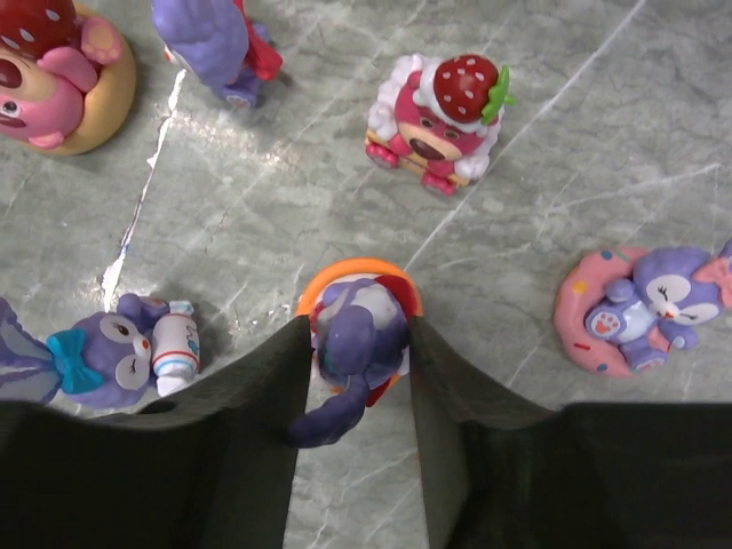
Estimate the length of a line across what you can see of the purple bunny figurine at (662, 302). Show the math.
True size ≈ 5.4 cm
Opposite edges: (621, 350), (707, 253)
Size in pixels = sqrt((707 - 621)^2 + (350 - 253)^2) = 130 px
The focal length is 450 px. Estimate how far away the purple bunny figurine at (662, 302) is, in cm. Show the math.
Distance from the camera = focal length * true size / size in pixels = 450 * 5.4 / 130 = 18.7 cm
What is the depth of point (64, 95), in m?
0.166
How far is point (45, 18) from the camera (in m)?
0.150
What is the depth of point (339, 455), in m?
0.216
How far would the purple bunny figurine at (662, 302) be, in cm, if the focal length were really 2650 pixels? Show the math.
Distance from the camera = focal length * true size / size in pixels = 2650 * 5.4 / 130 = 110.1 cm
